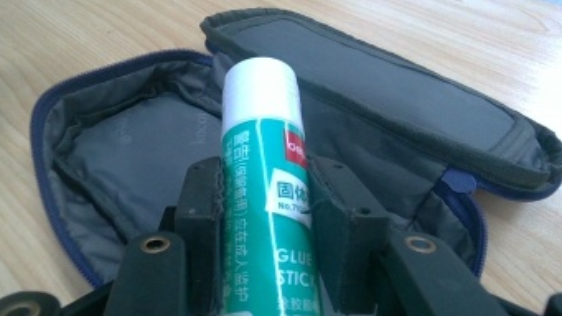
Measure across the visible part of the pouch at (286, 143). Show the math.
Real size ≈ 27.7 cm
Edge pixels: (33, 151), (554, 135)
Apparent size = √((554 − 33)² + (151 − 135)²) = 521 px
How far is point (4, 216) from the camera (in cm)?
19.7
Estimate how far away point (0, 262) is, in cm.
18.1
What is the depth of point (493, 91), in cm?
24.7
